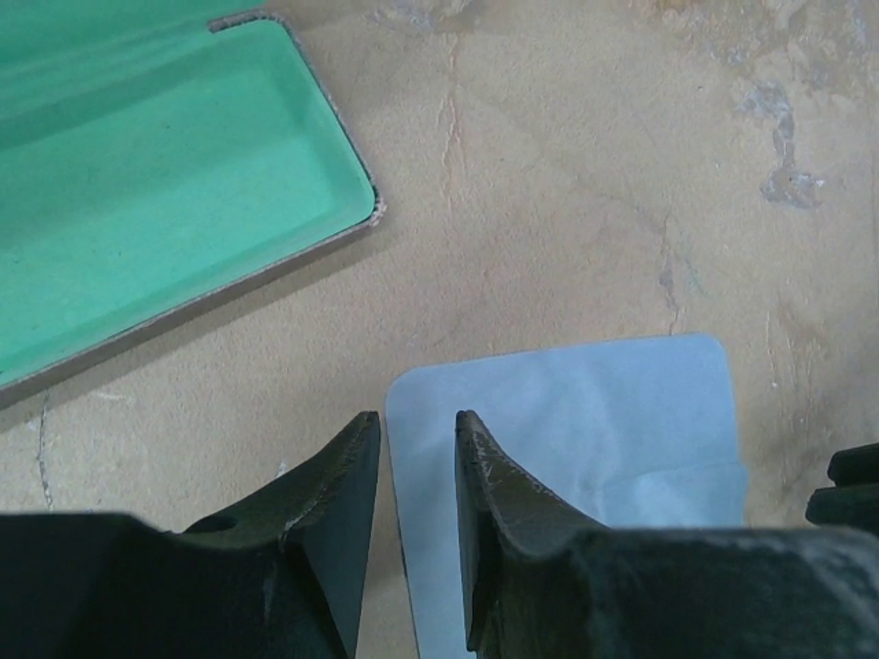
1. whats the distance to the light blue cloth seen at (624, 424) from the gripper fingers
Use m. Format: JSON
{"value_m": 0.083}
